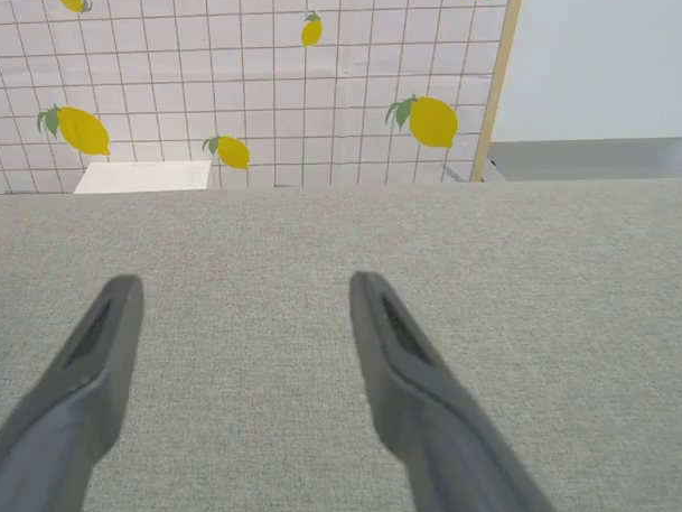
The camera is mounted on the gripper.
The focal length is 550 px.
Q1. What's farther from the viewpoint: the spot at pixel [529, 268] or the spot at pixel [445, 149]? Answer in JSON.
A1. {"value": "spot at pixel [445, 149]"}

Q2. Relative to the camera, is the spot at pixel [265, 167] nearer than the spot at pixel [484, 300]? Answer in JSON.
A2. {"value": false}

Q3. closer one? the spot at pixel [482, 6] / the spot at pixel [106, 217]
Answer in JSON.
A3. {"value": "spot at pixel [106, 217]"}

Q4. Judging from the image, how far is the spot at pixel [445, 149] from the spot at pixel [529, 268]? I need it in mm. Answer in JSON.
A4. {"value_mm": 638}

